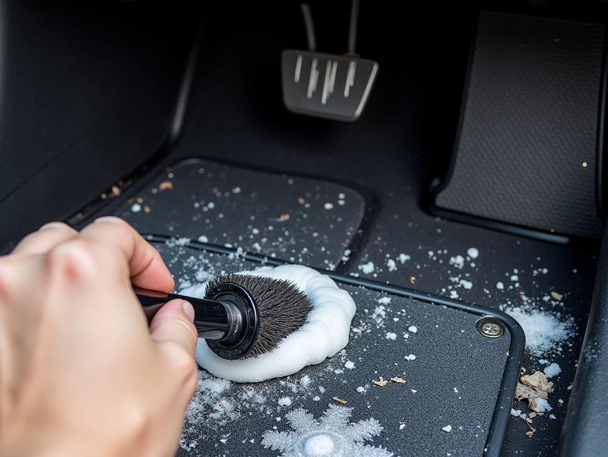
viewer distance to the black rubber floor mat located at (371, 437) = 764 millimetres
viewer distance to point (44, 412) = 549 millimetres
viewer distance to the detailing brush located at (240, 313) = 779 millimetres
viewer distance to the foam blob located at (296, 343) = 811 millimetres
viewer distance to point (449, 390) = 797 millimetres
